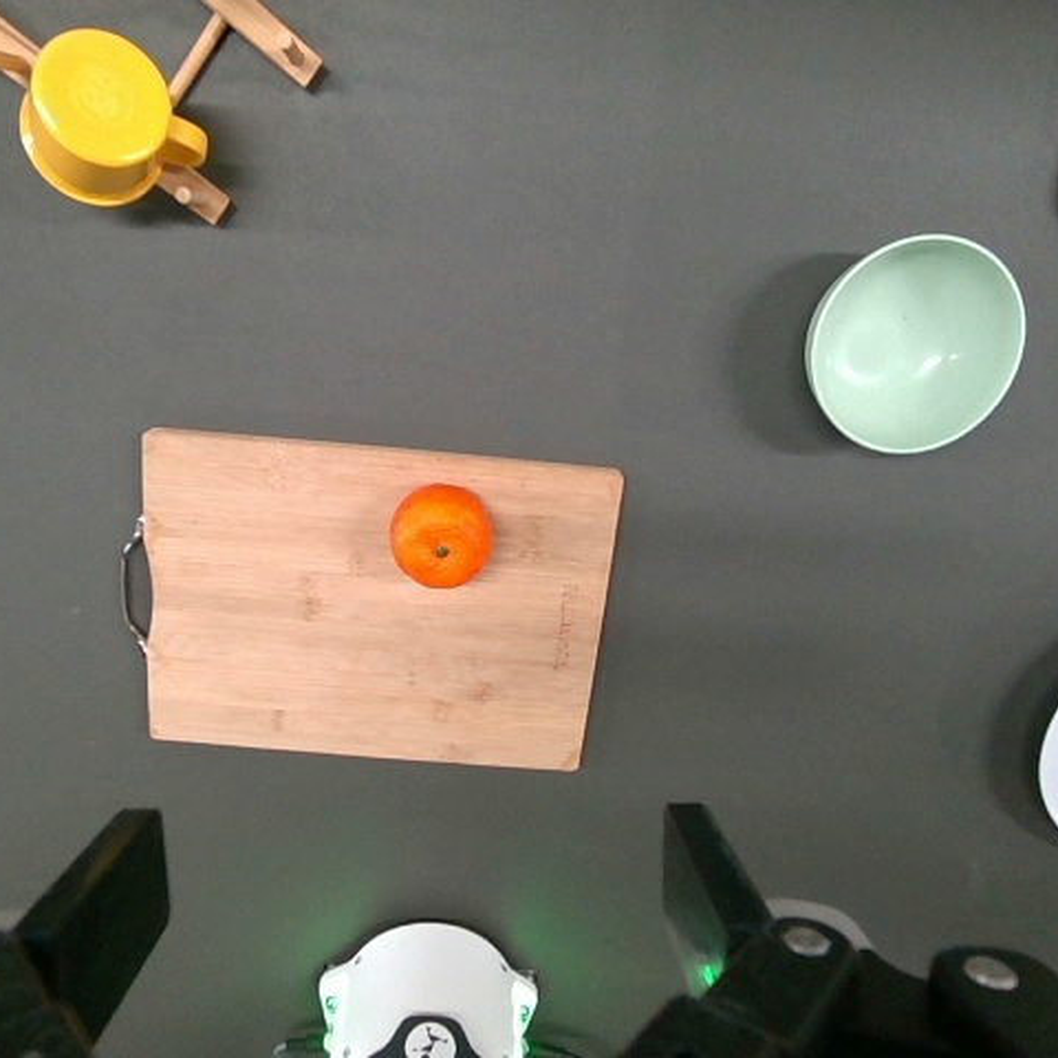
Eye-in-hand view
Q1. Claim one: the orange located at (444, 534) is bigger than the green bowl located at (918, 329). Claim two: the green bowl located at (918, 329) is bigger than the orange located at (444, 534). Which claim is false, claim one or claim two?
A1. claim one

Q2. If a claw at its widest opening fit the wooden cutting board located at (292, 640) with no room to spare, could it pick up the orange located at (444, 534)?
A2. yes

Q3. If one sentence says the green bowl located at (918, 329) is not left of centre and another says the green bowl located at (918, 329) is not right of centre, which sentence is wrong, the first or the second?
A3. the second

